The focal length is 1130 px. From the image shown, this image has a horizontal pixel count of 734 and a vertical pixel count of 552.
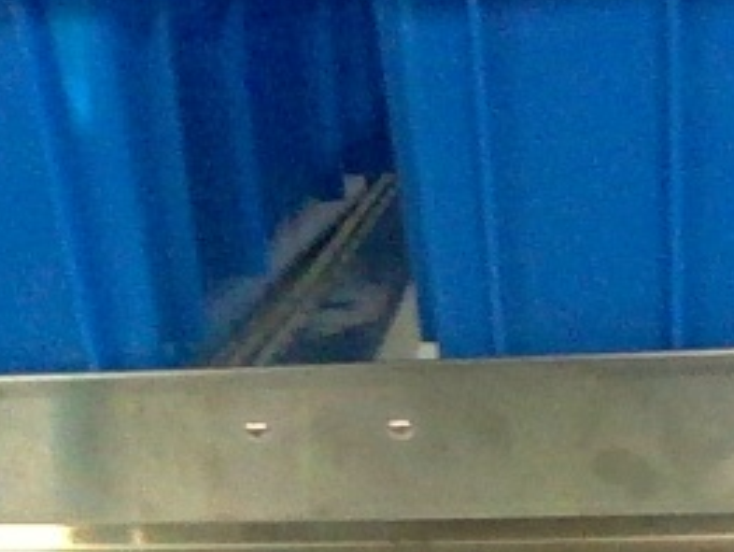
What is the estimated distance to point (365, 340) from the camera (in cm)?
45.5

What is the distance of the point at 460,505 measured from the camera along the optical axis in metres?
0.428

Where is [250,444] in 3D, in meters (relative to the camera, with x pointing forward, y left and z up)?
(0.436, 0.045, -0.066)

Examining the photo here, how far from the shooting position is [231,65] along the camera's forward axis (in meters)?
0.537

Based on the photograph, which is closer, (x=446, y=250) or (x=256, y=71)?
(x=446, y=250)

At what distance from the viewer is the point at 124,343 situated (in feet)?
1.461

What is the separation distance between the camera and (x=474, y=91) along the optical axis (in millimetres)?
397

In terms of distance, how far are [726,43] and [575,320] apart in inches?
4.34

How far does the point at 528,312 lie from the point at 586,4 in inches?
4.37

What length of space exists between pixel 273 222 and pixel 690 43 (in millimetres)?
277

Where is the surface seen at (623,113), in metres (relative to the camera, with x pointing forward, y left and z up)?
(0.392, -0.089, 0.056)

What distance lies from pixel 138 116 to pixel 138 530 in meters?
0.174

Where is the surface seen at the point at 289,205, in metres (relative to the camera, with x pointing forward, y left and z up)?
(0.644, 0.043, 0.038)

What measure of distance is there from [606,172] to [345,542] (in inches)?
7.23

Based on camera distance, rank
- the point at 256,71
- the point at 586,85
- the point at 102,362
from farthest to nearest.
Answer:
the point at 256,71, the point at 102,362, the point at 586,85

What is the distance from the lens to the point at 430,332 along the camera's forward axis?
438 mm

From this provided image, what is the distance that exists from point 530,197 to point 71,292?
6.97 inches

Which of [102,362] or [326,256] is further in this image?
[326,256]

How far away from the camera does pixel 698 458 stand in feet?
1.357

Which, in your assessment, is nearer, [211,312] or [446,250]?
[446,250]

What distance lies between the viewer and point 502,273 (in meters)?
0.417

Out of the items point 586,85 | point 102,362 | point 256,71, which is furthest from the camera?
point 256,71

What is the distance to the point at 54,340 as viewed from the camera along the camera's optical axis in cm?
44.5
